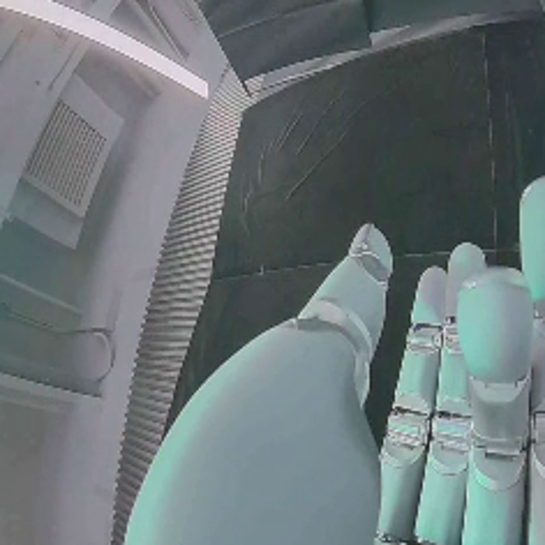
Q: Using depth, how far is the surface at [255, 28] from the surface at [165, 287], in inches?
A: Roughly 40.2 in in a straight line.
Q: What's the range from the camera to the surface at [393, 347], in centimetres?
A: It's about 70.8 cm away.
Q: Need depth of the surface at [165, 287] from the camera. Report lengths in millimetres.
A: 1538 mm from the camera.
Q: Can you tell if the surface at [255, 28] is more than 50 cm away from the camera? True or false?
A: true
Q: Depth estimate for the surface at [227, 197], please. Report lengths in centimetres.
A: The depth is 138.8 cm.
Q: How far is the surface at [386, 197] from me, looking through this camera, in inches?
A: The surface at [386, 197] sits about 34.5 in away.
